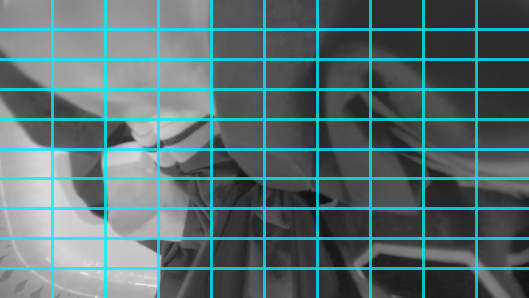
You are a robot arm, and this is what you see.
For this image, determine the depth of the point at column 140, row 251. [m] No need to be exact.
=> 0.13 m.
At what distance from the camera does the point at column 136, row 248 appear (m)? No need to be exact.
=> 0.13 m.
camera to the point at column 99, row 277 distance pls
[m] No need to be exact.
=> 0.12 m.
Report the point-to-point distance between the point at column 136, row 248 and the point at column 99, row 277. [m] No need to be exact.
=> 0.03 m.
